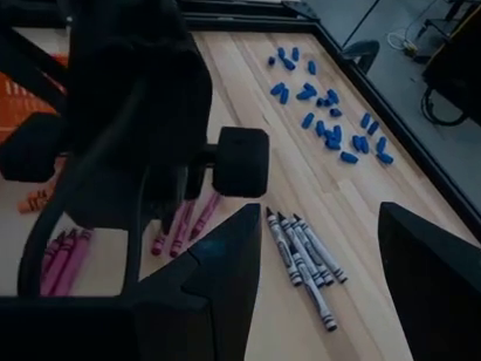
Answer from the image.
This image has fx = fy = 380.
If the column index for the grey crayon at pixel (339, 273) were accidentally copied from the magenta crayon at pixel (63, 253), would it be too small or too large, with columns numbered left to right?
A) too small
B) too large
A
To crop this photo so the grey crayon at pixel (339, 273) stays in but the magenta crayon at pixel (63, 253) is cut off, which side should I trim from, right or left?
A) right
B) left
B
